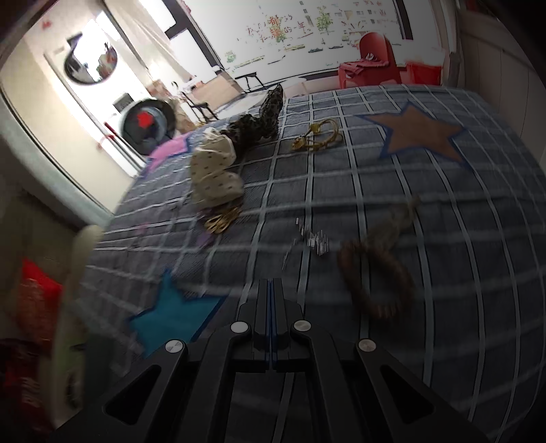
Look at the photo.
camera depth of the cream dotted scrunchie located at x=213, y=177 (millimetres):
204
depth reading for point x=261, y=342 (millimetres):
71
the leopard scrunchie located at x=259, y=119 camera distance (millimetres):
223
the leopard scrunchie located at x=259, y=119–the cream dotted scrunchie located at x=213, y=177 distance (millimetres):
92
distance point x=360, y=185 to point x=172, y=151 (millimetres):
411
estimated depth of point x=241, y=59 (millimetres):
1447
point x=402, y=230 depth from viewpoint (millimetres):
129
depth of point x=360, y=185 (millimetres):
165
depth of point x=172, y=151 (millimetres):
414
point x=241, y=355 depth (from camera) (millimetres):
66
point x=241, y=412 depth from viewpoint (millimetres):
102
